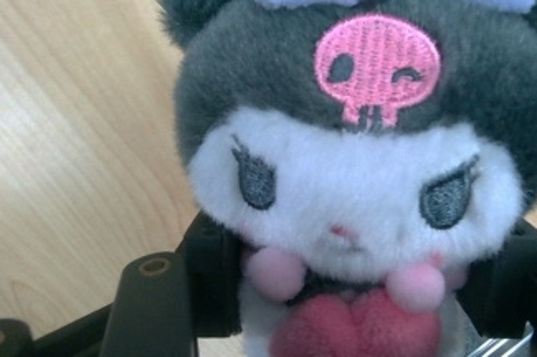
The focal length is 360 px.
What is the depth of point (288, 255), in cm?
6.9
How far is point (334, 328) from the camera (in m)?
0.065
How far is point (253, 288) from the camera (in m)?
0.073
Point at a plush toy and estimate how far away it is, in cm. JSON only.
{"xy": [374, 108], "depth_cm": 5.6}
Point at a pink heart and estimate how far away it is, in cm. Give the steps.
Pixel: (361, 339)
Opposite edges: (276, 333), (440, 333)
Size in pixels = 440 - 276 = 164 px
Actual size: about 3.1 cm
Depth = focal length * actual size / size in pixels = 360 * 3.1 / 164 = 6.8 cm
